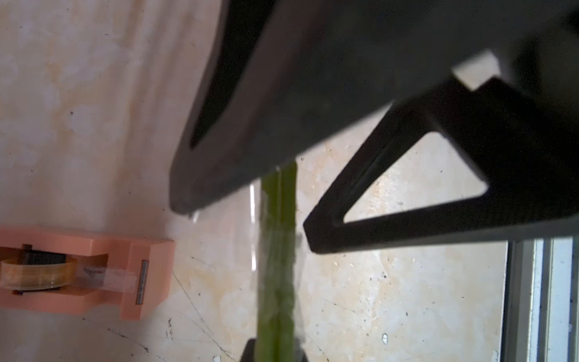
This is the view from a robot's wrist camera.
which of pixel [125, 165] and the orange tape dispenser seen at [60, 271] does the camera see from farther away pixel [125, 165]
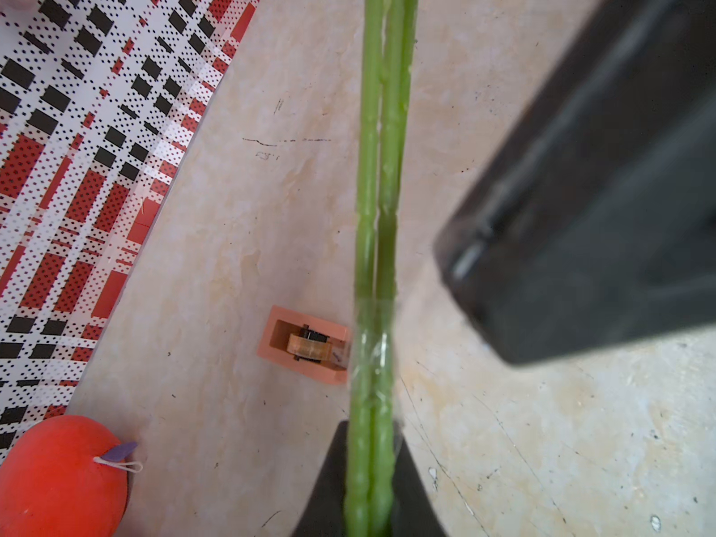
which of pixel [273, 401] and the bunched green stems seen at [380, 186] does the camera see from farther away pixel [273, 401]
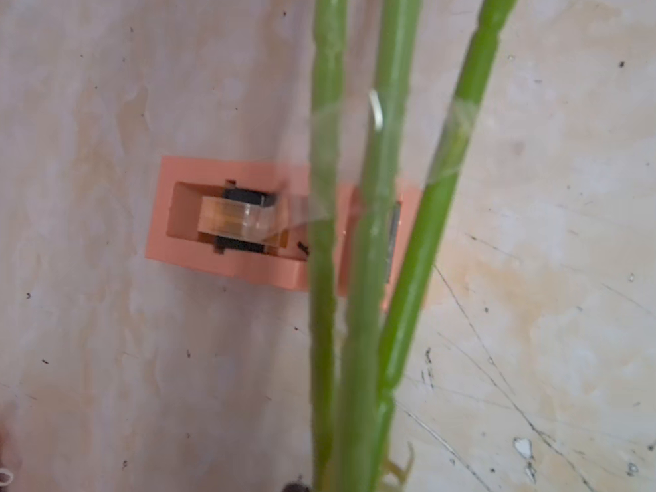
which of pixel [74, 280] and pixel [516, 447] does the camera see from farther away pixel [74, 280]
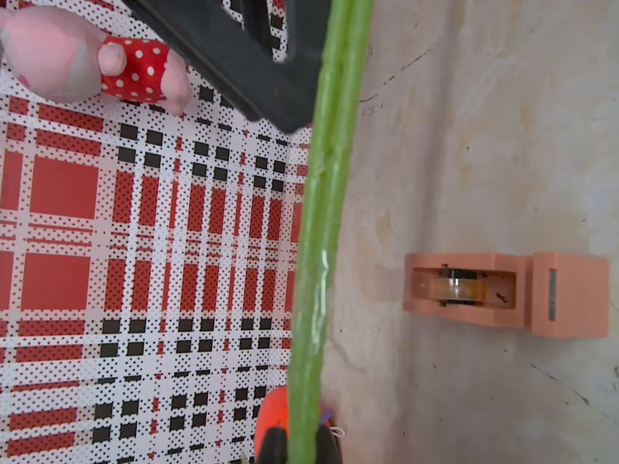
which of the orange-tan tape dispenser seen at [503, 296] and pixel [237, 142] does the camera see from farther away pixel [237, 142]
